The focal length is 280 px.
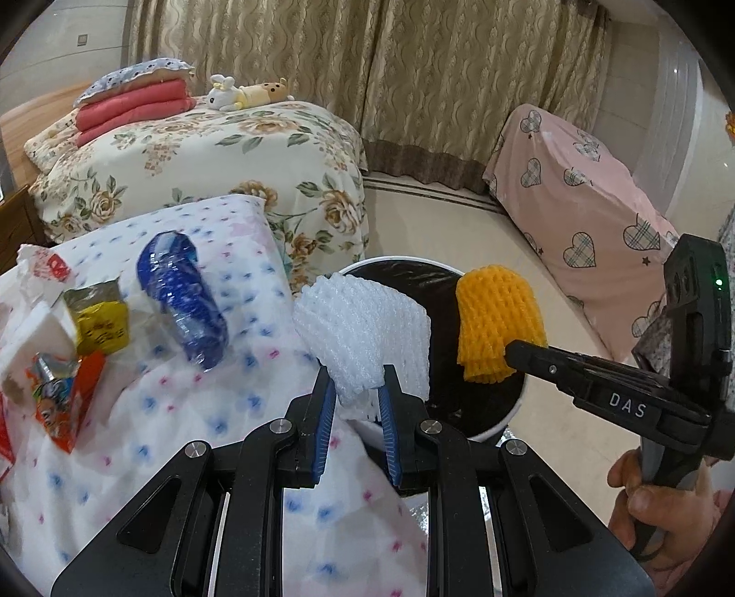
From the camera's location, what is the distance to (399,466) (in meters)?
0.07

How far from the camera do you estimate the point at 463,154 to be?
169.7 centimetres

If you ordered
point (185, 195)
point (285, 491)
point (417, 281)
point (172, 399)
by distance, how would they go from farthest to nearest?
1. point (185, 195)
2. point (417, 281)
3. point (172, 399)
4. point (285, 491)

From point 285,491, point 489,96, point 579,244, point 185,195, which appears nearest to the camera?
point 285,491

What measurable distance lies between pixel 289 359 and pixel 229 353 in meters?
0.04

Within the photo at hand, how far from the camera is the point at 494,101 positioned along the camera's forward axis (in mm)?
1376

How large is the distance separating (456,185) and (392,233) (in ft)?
3.25

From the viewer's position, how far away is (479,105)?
4.668 feet

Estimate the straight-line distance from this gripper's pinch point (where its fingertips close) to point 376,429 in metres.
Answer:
0.06

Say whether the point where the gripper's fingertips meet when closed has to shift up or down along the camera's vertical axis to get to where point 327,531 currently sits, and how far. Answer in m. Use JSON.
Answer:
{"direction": "down", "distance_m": 0.075}

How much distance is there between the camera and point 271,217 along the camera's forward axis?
2.472 feet

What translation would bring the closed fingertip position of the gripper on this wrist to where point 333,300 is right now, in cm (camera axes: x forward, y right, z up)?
(0.1, -0.9, 3.6)

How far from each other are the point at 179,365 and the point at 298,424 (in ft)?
0.39

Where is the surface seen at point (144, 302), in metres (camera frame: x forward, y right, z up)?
(0.184, -0.169, -0.001)

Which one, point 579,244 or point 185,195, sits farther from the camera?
point 579,244

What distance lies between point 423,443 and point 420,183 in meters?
2.00

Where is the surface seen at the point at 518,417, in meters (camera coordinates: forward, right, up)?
(0.695, 0.494, -0.345)

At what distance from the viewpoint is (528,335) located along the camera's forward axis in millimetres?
160

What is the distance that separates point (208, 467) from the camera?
5.8cm

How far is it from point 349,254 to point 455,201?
1.23m

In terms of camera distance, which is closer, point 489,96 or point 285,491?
point 285,491

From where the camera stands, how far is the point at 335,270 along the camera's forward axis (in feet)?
2.76

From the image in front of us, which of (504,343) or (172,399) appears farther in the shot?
(504,343)

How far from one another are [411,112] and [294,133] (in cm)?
126.0

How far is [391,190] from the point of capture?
5.407 ft

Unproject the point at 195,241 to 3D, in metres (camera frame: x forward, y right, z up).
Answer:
(0.245, -0.157, 0.060)

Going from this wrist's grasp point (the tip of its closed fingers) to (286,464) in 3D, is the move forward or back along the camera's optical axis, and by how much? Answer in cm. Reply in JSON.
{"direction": "back", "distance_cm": 6.6}
